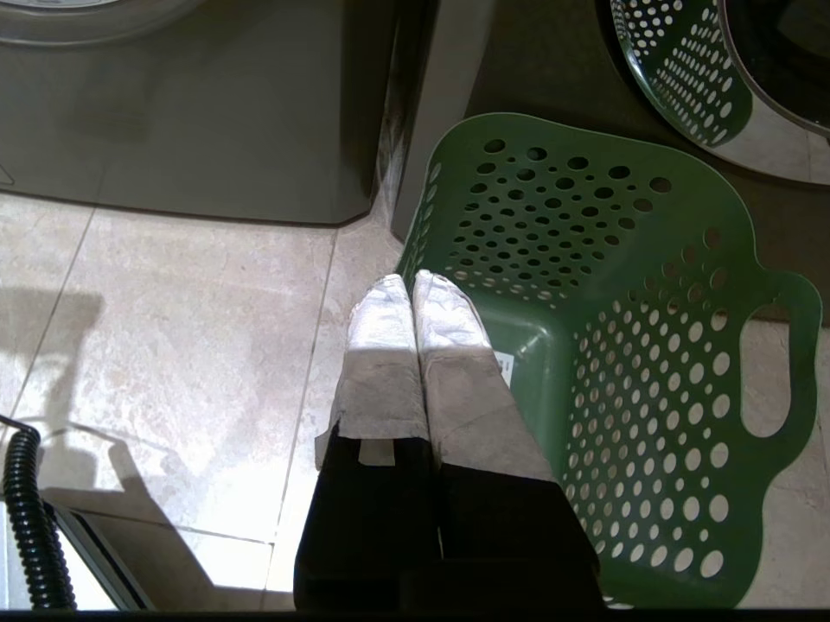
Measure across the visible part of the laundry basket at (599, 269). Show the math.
True size ≈ 36.1 cm
Edge pixels: (499, 113), (761, 520)
Apparent size = √((761 - 499)² + (520 - 113)²) = 484 px
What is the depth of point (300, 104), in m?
0.551
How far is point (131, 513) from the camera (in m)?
0.617
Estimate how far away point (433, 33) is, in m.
0.467
